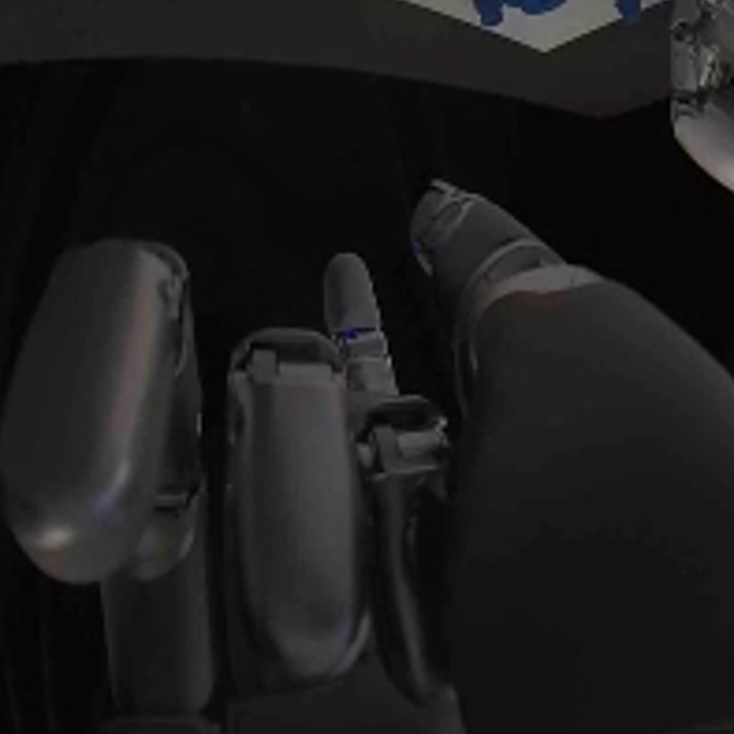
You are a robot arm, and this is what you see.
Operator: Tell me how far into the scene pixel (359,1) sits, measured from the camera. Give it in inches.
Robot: roughly 12.3 in
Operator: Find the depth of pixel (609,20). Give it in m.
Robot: roughly 0.376 m
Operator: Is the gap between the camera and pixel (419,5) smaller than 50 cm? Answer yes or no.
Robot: yes
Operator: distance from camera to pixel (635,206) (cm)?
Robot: roughly 88.1 cm
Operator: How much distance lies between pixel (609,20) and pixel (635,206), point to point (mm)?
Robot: roughly 597 mm
